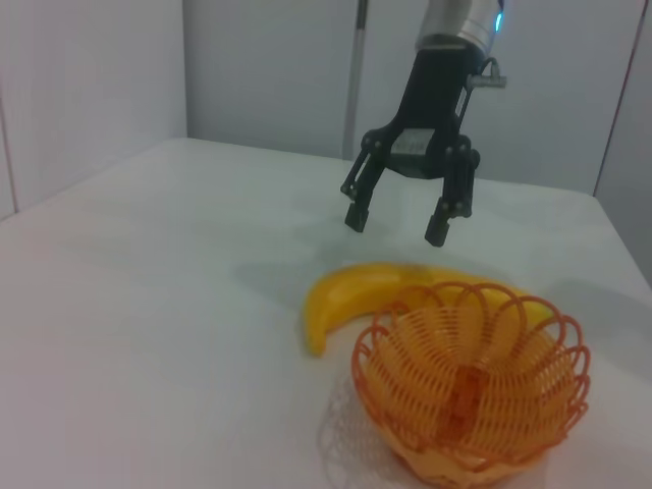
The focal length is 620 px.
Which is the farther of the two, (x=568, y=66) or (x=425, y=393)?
(x=568, y=66)

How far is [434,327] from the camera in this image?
0.420m

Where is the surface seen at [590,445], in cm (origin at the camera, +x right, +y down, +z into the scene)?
(15.6, 11.4, 36.0)

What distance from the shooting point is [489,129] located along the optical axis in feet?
2.963

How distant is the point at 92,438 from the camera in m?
0.335

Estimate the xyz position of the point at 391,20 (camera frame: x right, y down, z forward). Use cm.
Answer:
(9.3, -29.2, 80.5)

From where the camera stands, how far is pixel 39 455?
32.1 cm

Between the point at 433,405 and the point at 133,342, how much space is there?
0.202 metres

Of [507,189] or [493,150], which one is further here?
[493,150]

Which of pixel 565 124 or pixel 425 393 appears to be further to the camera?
pixel 565 124

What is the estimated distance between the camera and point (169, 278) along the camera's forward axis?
0.507 metres

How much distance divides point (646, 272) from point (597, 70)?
32.0 cm

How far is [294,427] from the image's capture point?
0.354 metres

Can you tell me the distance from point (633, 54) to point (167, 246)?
26.33 inches

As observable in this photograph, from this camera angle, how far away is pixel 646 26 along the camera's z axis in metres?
0.822

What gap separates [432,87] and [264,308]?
210mm

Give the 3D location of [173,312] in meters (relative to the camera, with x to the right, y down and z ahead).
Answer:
(-0.107, 0.048, 0.459)

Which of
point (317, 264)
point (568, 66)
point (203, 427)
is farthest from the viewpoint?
point (568, 66)

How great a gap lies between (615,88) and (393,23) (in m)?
0.320

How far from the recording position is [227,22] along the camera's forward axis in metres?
0.852

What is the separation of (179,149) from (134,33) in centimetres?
16.2

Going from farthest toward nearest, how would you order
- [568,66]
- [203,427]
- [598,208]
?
[568,66] > [598,208] > [203,427]

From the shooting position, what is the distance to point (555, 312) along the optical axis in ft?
1.301
